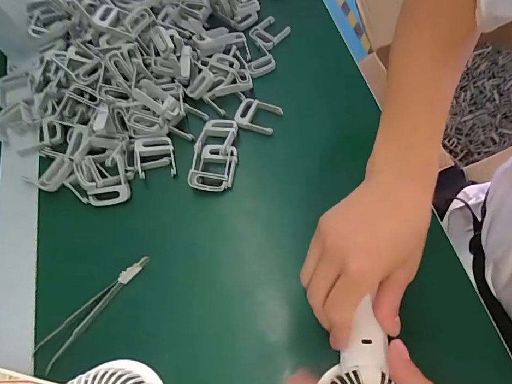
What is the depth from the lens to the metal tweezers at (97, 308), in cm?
31.0
